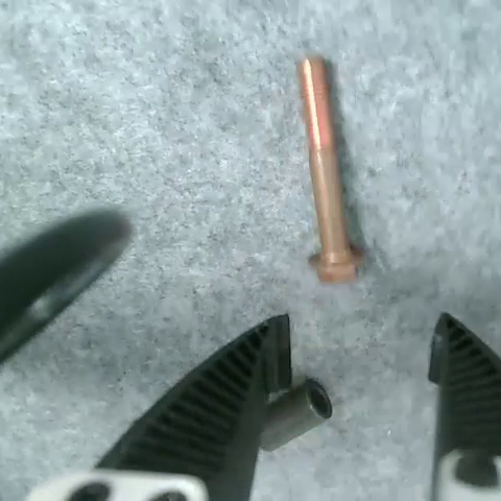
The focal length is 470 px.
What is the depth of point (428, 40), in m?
0.145
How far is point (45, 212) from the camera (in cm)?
17.6
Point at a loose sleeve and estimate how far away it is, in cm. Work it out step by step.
Location: (297, 410)
Endpoints: (277, 396), (304, 434)
Apparent size = √((304 - 277)² + (434 - 396)²) = 47 px
Actual size ≈ 1.9 cm
Depth = focal length × actual size / apparent size = 470 × 1.9 / 47 = 19.0 cm
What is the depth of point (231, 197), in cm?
17.1
